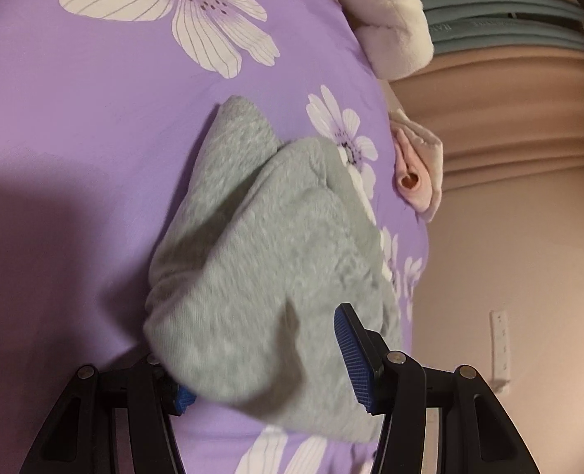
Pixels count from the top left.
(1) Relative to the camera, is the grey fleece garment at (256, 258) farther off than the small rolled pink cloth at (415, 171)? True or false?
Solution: false
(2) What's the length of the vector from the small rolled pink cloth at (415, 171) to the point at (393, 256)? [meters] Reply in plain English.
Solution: About 0.210 metres.
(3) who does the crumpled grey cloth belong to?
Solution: i can't tell who owns it from a photo.
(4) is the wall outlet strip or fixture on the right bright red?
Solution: no, it's a pale whitish colour.
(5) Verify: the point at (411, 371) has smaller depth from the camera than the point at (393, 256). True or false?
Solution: true
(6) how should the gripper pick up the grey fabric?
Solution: pinch a raised fold and lift gently
